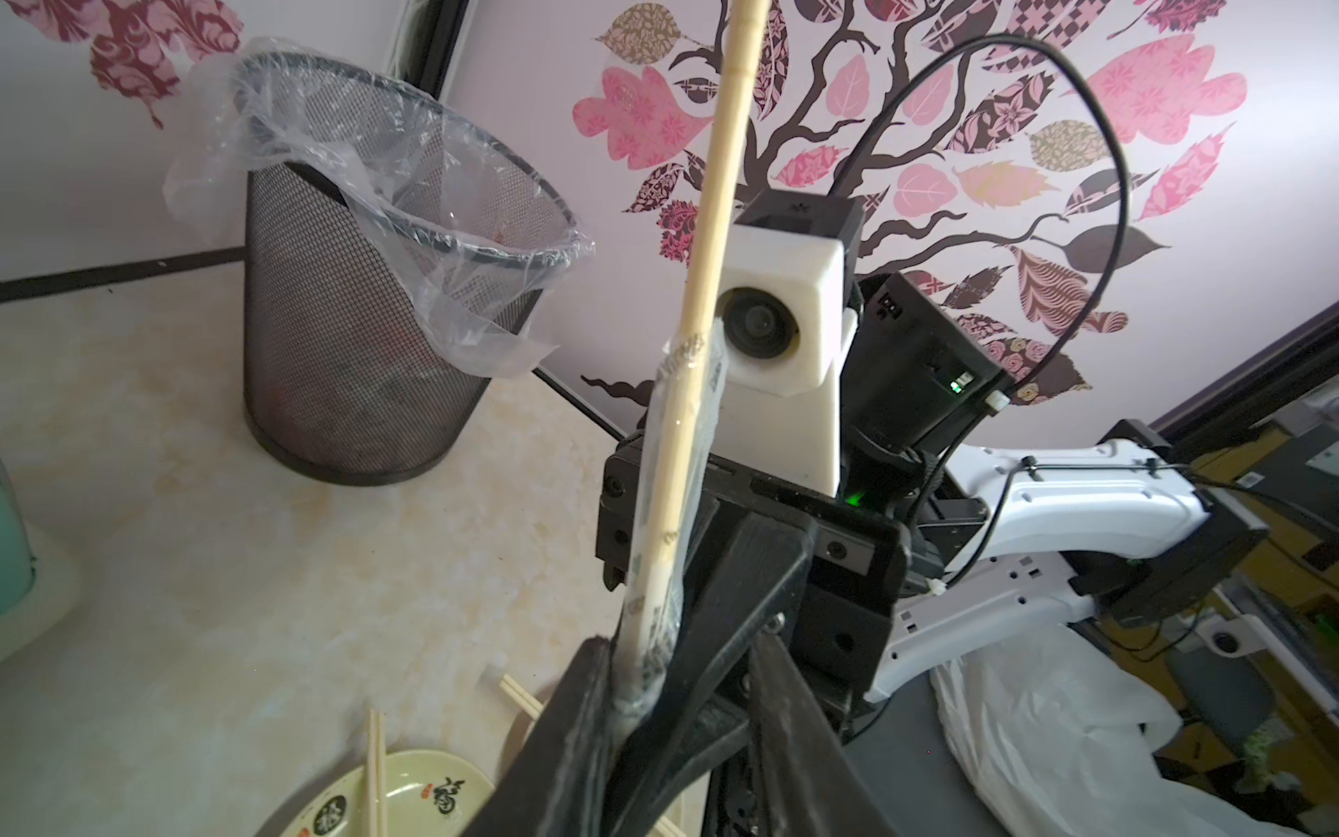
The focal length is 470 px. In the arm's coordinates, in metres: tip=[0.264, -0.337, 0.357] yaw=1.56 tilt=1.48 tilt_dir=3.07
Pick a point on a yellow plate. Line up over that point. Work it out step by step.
Yellow plate: pixel (439, 789)
Going straight down, the gripper lands at: (659, 680)
Gap right in the image ≈ 0.018 m (measured in the arm's xy plane; from this camera angle, the point appears left of the landing spot)
Gap up in the image ≈ 0.083 m (measured in the arm's xy plane; from this camera angle, the point appears below the landing spot)
Image right, in the arm's axes = (cos(yaw), sin(yaw)) = (cos(1.56), sin(1.56)) = (0.011, 1.000)
Image up, in the arm's axes = (-sin(yaw), cos(yaw)) = (-1.000, 0.011)
Move = gap right × image right + gap up × image up = 0.018 × (0.011, 1.000) + 0.083 × (-1.000, 0.011) = (-0.083, 0.019) m
Target = tip + move = (0.264, -0.337) + (-0.083, 0.019) = (0.181, -0.318) m
Distance to move = √((-0.083)² + 0.019²) = 0.085 m
Already lined up (within 0.02 m)? 0.085 ≥ 0.02, so no
